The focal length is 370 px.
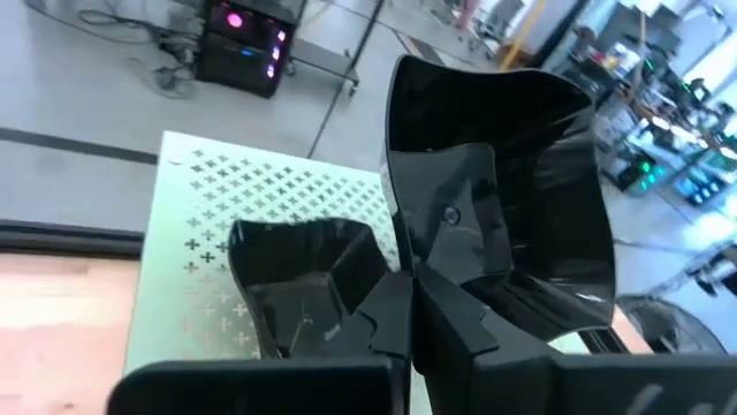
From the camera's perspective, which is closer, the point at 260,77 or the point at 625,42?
the point at 260,77

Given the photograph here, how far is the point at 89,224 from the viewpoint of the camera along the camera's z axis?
1.234 meters

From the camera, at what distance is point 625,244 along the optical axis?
3.135 metres

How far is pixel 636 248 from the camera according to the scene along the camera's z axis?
10.455ft

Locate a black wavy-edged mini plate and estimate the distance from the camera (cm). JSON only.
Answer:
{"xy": [495, 173], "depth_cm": 15.2}

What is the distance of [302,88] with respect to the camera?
264.7 cm

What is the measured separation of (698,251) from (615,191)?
953 millimetres

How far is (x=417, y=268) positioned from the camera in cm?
10.0

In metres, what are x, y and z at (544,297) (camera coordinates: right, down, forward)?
(0.065, 0.032, 0.139)

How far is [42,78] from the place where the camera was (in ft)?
5.253

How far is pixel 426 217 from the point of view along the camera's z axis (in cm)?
13.4

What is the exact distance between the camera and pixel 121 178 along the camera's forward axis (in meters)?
1.423

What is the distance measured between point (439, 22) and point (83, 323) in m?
6.617

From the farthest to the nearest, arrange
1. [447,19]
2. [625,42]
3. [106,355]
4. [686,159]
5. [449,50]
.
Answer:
1. [447,19]
2. [449,50]
3. [686,159]
4. [625,42]
5. [106,355]

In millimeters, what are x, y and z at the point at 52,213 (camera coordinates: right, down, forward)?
(-1041, 8, 1205)

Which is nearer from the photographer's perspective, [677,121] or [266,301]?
[266,301]

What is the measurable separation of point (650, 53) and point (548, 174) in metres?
4.564

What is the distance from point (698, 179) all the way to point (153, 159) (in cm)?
537.0
